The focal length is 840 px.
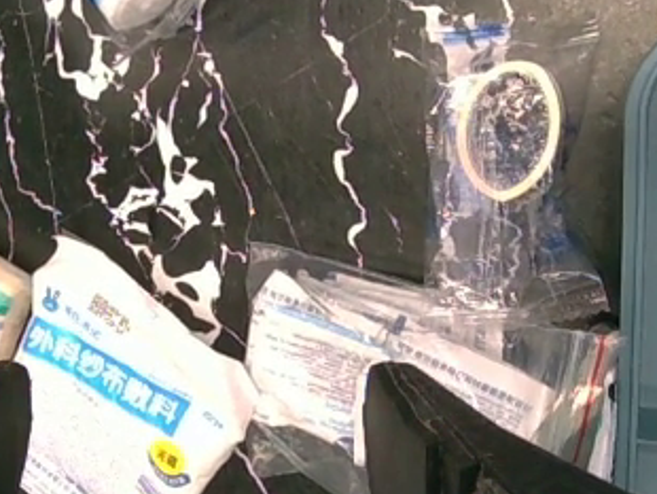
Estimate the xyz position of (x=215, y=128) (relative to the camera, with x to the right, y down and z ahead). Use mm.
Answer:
(-38, -39, 278)

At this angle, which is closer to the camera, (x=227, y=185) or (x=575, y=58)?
(x=575, y=58)

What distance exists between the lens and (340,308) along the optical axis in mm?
257

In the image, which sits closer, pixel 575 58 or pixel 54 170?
pixel 575 58

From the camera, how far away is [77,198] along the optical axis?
0.986 feet

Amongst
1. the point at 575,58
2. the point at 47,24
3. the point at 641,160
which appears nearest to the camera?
the point at 641,160

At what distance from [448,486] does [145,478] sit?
211 millimetres

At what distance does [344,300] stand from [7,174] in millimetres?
144

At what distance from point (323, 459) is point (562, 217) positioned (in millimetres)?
103

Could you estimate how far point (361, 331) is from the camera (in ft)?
0.83

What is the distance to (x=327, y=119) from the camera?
10.41 inches

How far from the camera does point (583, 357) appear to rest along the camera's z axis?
22.6 cm

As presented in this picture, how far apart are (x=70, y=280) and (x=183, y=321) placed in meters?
0.04

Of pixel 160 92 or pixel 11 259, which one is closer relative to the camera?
pixel 160 92

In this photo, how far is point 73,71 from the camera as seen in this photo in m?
0.29

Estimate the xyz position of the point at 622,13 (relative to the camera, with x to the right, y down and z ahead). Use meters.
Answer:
(0.077, -0.062, 0.233)

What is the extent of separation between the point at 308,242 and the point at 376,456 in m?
0.14

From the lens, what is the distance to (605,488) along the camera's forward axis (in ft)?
0.29

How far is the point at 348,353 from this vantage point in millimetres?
256

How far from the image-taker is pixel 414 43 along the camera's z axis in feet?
0.83

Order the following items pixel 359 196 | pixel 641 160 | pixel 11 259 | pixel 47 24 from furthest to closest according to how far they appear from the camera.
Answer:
pixel 11 259
pixel 47 24
pixel 359 196
pixel 641 160

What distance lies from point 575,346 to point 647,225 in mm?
40

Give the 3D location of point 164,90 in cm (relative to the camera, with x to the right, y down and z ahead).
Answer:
(-5.6, -5.3, 28.2)
